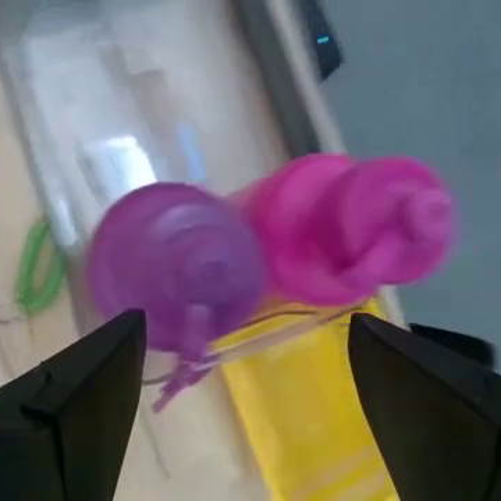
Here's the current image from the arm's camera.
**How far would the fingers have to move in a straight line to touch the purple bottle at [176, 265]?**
The fingertips are 0.053 metres from the purple bottle at [176, 265].

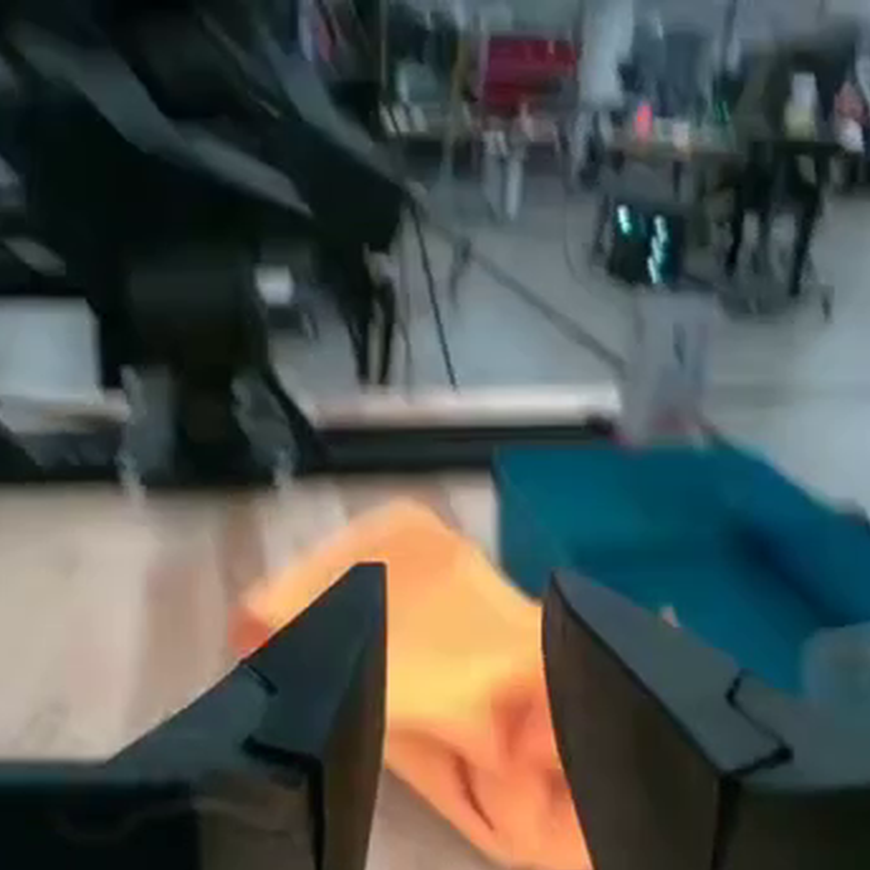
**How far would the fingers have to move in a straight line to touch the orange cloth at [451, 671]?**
The fingertips are 0.252 metres from the orange cloth at [451, 671].

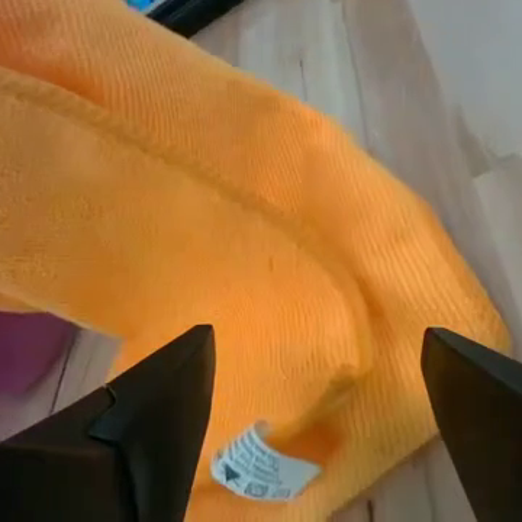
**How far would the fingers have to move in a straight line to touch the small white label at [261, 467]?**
The fingertips are 0.038 metres from the small white label at [261, 467].

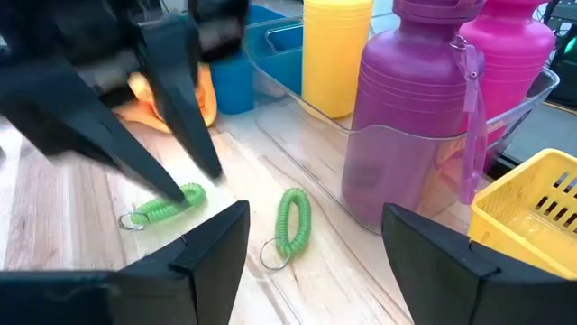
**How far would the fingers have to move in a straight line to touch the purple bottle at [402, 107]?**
The fingertips are 0.098 metres from the purple bottle at [402, 107].

